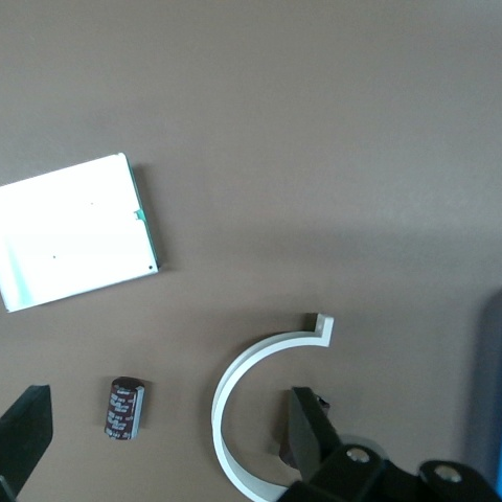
Should the TCP slide left or right to align with the small dark capacitor? Answer in a sentence.
Answer: To line up with the small dark capacitor, the gripper must shift left.
In the direction the gripper is pointing, how far off is the small dark capacitor (inches)? Answer in a sentence.
Answer: The approach-axis offset between the TCP and the small dark capacitor is 7.2 inches.
